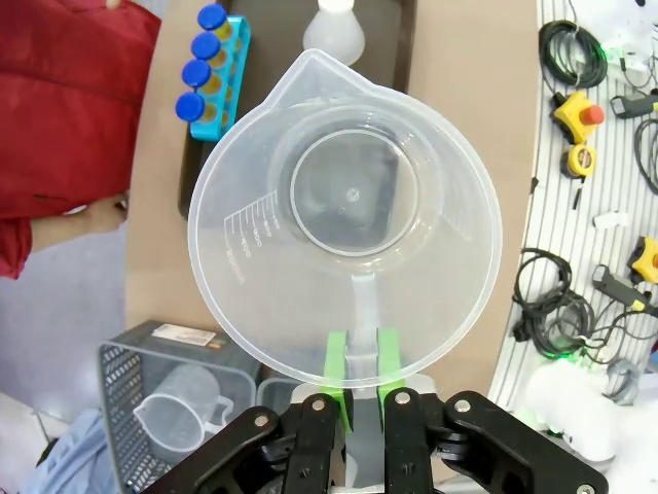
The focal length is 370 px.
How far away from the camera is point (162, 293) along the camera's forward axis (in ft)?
1.729

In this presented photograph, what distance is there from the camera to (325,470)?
0.256ft

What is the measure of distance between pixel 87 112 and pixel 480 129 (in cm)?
57.0

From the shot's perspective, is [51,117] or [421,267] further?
[51,117]

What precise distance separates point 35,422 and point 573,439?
2.593m

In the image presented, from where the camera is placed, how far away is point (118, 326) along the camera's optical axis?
1.490m

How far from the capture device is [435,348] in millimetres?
111

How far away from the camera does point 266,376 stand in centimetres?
53.9

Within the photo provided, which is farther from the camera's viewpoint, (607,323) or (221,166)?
(607,323)

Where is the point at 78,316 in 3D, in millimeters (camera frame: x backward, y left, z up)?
(-1486, 1213, -304)

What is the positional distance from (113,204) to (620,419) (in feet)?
3.283

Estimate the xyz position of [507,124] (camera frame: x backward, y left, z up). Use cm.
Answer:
(-49.3, -26.3, 19.3)

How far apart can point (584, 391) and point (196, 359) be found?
2.184 ft

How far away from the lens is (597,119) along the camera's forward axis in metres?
0.522

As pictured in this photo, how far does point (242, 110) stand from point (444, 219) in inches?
16.33

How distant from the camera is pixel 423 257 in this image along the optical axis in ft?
0.530

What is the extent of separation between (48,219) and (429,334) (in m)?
0.612

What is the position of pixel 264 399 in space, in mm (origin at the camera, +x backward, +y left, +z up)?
(-446, 85, -187)

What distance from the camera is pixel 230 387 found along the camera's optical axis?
53.8 centimetres

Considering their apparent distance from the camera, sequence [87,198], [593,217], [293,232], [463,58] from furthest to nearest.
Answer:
[593,217]
[87,198]
[463,58]
[293,232]

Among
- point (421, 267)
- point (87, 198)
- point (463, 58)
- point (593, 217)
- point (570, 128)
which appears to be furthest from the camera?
point (593, 217)

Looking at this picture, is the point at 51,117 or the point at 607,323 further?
the point at 607,323

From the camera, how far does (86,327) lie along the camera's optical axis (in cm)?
149.4
